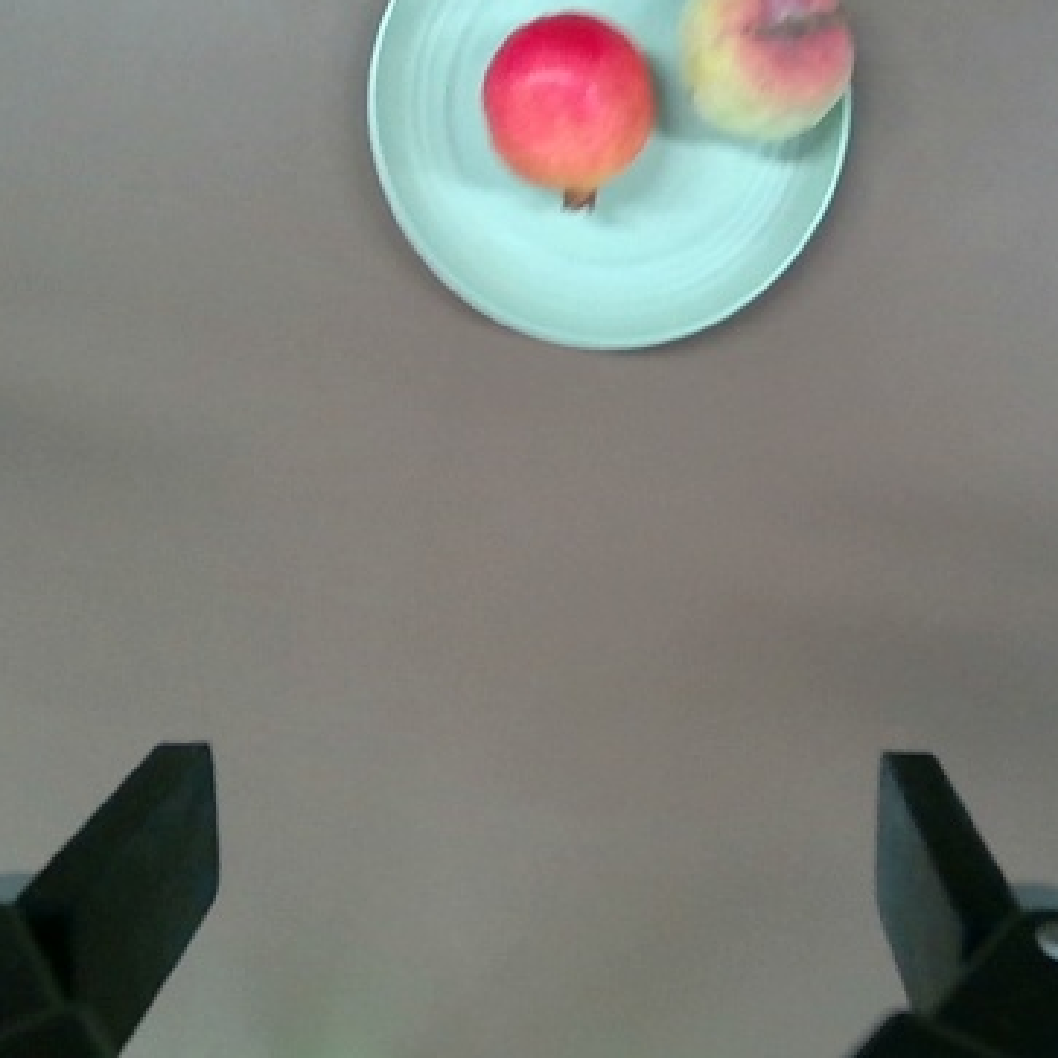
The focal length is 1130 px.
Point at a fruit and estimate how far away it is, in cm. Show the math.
Location: (770, 53)
Edge pixels: (683, 74), (847, 22)
Size in the image = √((847 − 683)² + (74 − 22)²) = 172 px
Real size ≈ 7.5 cm
Distance from the camera = focal length × real size / size in the image = 1130 × 7.5 / 172 = 49.3 cm
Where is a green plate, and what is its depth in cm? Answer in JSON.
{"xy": [686, 237], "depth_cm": 56.1}
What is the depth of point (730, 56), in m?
0.482
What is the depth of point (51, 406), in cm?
58.5
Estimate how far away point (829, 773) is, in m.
0.612
